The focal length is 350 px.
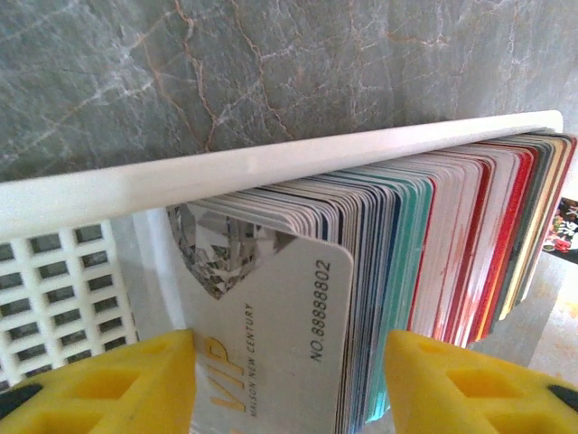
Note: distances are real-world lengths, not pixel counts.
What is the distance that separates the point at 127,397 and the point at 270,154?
0.051 m

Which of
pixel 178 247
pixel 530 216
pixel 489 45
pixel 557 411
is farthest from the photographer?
pixel 489 45

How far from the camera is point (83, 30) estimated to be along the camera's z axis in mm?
78

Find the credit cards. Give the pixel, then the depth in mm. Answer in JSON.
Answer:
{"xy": [388, 235], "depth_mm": 84}

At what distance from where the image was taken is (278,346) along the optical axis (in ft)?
0.245

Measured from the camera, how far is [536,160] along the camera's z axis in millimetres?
121

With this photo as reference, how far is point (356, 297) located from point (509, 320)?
380 mm

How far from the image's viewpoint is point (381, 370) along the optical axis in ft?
0.350

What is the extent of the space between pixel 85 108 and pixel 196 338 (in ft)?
0.202

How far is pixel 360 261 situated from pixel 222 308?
3.2 cm

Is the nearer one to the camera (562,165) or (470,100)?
(562,165)

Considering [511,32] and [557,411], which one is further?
[511,32]

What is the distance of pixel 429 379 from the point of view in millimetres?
66

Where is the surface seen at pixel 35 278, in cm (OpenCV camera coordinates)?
(-6.4, 1.6, 8.7)

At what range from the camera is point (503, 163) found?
0.108 m

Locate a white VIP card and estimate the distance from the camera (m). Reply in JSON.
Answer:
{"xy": [271, 325], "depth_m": 0.073}

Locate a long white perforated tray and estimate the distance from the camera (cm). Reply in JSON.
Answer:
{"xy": [271, 163], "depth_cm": 7.0}

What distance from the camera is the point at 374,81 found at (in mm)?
135

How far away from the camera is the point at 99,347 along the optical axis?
0.103m

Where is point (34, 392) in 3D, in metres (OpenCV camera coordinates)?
(-0.046, 0.032, 0.062)
